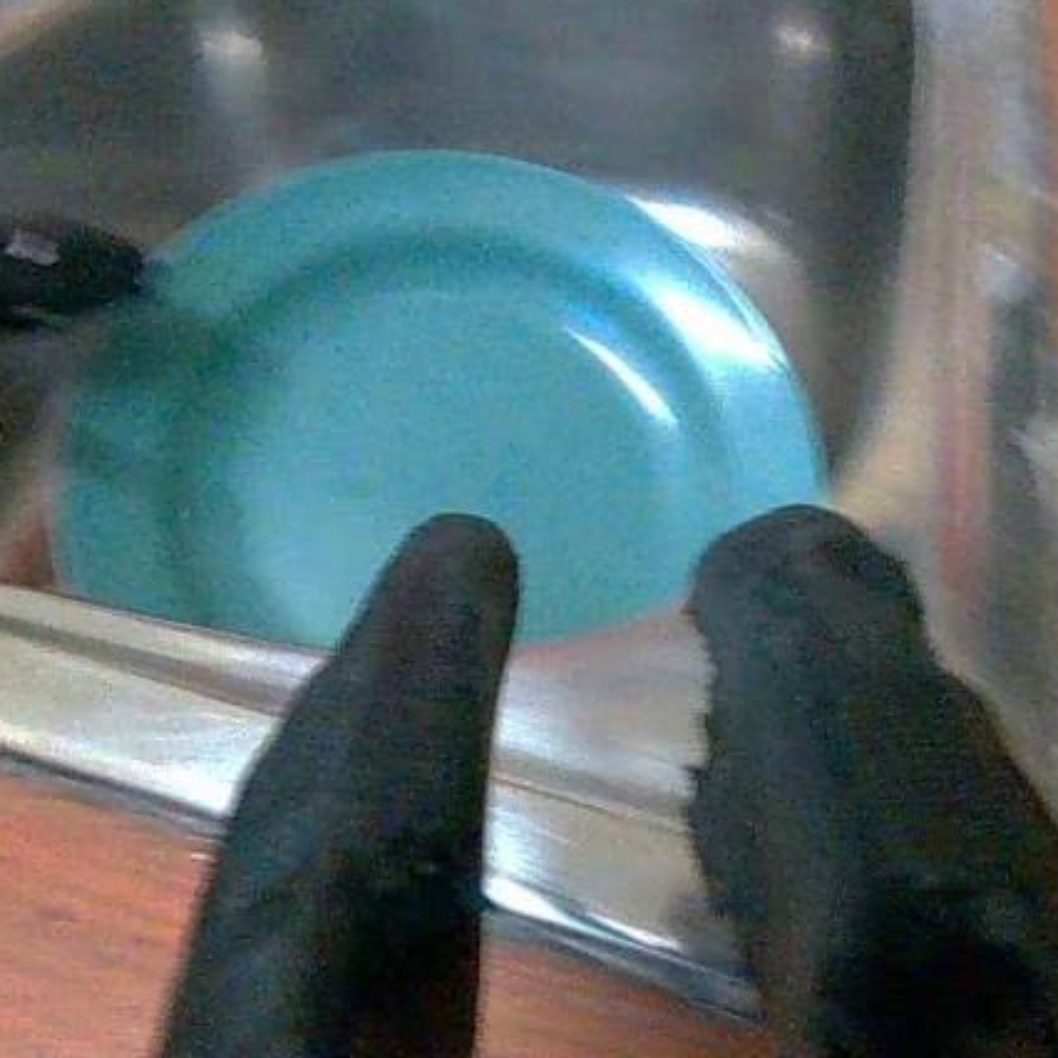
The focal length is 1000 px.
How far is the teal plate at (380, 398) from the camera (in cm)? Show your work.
True span: about 21.9 cm
Edge pixels: (68, 410), (795, 384)
Span in pixels = sqrt((795 - 68)^2 + (410 - 384)^2) = 727 px
Depth = focal length * true span / span in pixels = 1000 * 21.9 / 727 = 30.1 cm
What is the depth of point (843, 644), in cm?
7.5
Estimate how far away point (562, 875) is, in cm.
13.6
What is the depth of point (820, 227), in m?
0.405
